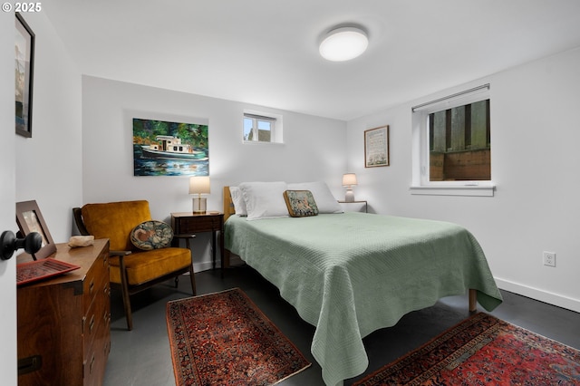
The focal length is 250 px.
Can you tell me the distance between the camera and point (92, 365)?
1.07 meters

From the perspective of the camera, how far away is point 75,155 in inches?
93.9

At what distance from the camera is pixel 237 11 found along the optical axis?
1.73 meters

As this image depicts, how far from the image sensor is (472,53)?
2268 mm

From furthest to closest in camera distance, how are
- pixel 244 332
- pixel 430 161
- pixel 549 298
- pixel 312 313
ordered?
pixel 430 161, pixel 549 298, pixel 244 332, pixel 312 313

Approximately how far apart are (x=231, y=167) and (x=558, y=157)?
3495 mm

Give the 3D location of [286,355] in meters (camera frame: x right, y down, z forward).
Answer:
(-0.02, 1.04, 1.60)

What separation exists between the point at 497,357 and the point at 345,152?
3562mm

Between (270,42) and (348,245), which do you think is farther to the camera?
(270,42)

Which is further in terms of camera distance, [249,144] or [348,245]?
[249,144]

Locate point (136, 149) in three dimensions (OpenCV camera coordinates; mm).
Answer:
(-1785, -511, 2902)

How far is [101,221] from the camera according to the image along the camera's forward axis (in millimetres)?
2330

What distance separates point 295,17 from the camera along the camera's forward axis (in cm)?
180

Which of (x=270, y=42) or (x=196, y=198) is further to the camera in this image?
(x=196, y=198)

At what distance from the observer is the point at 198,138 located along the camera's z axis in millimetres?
3240

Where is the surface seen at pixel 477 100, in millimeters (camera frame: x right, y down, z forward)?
(2230, -1107, 2977)

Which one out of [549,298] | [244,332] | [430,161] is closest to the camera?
[244,332]

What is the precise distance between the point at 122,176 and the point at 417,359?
3.24 meters

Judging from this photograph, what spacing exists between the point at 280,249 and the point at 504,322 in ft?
6.12

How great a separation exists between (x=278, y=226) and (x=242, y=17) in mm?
1690

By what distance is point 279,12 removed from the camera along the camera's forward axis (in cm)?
174

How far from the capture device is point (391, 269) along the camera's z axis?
155 cm

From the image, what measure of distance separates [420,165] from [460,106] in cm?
87
